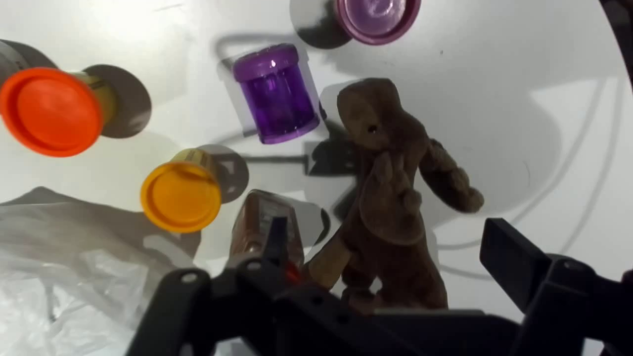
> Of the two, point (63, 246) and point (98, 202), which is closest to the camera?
point (63, 246)
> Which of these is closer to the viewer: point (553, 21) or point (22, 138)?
point (22, 138)
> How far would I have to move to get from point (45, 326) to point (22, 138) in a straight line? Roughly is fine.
189 millimeters
